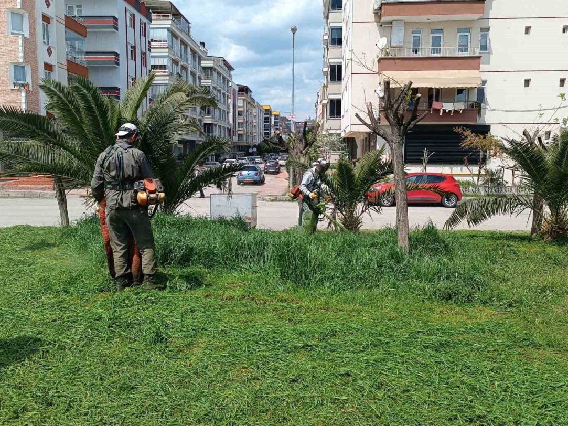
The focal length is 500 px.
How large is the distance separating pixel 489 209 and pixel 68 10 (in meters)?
45.2

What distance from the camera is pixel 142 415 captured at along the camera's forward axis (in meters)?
3.14

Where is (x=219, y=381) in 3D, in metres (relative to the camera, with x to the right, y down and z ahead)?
(-0.46, 1.21, 3.57)

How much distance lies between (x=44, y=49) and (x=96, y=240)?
89.9 feet

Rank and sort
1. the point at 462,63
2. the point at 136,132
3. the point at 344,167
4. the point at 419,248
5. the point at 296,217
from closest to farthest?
the point at 136,132 → the point at 419,248 → the point at 344,167 → the point at 296,217 → the point at 462,63

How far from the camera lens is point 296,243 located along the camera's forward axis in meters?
6.80

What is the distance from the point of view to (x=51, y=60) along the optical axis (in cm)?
3123

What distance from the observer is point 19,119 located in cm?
936

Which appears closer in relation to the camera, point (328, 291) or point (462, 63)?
point (328, 291)

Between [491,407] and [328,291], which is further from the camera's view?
[328,291]

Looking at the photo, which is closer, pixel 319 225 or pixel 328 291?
pixel 328 291

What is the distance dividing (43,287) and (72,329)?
1.48 m

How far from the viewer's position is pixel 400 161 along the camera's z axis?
24.3ft

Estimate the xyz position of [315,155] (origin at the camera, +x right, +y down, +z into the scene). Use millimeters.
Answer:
(1297, -2343, 20146)

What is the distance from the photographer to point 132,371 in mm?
3708

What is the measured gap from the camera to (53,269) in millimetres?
6657

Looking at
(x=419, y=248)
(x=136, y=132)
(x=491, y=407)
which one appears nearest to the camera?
(x=491, y=407)

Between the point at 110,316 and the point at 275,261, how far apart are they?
230 centimetres

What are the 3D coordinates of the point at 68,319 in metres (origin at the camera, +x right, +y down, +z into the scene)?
(-2.04, 1.01, 4.66)

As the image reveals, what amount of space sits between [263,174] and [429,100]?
12.4 m

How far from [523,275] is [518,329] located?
2.42 meters

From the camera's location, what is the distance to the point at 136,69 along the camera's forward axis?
47.5 m

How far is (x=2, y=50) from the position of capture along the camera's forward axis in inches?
1095
